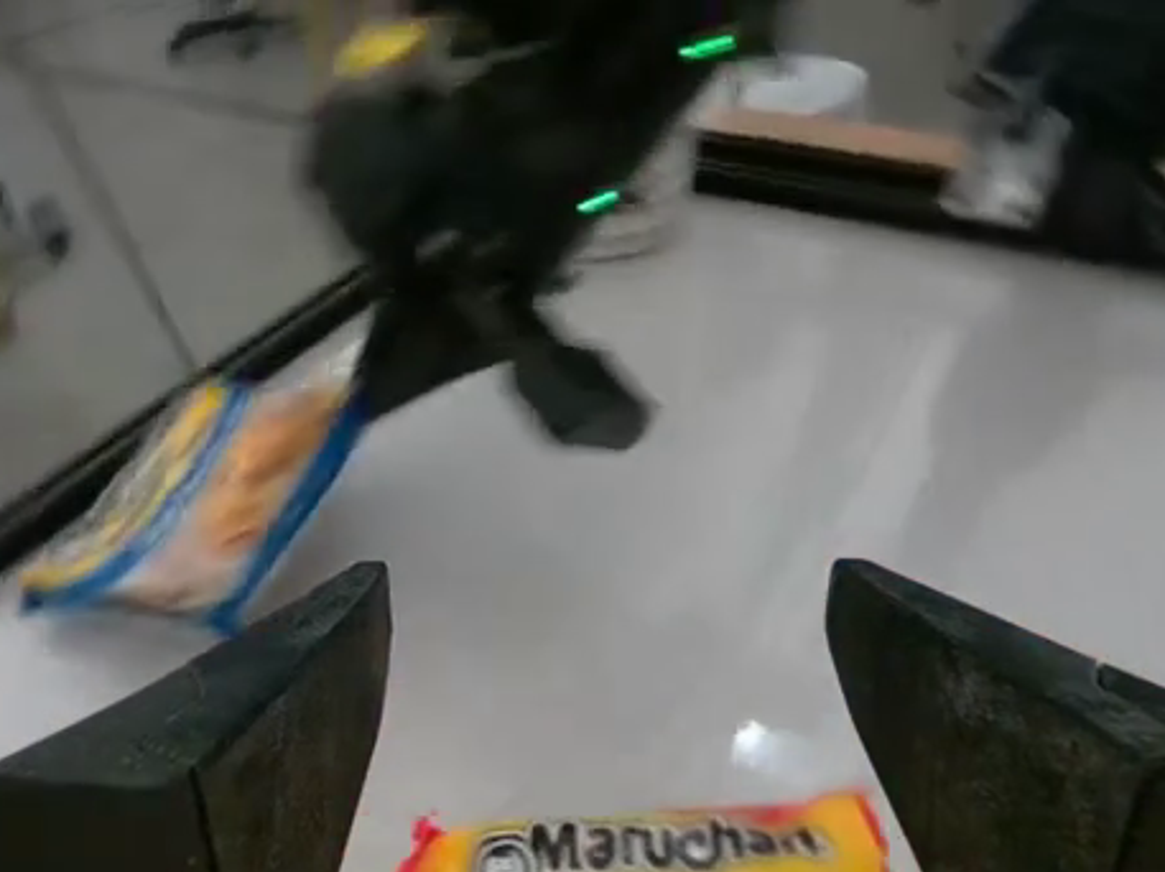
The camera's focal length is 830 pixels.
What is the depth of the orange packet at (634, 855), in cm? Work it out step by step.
Real size ≈ 12.8 cm
Edges: (409, 855), (885, 855)
Size in the image = 885 − 409 = 476 px
Distance = focal length × real size / size in the image = 830 × 12.8 / 476 = 22.3 cm
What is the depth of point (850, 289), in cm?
48.6
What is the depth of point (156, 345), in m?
2.110
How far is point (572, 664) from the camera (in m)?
0.306
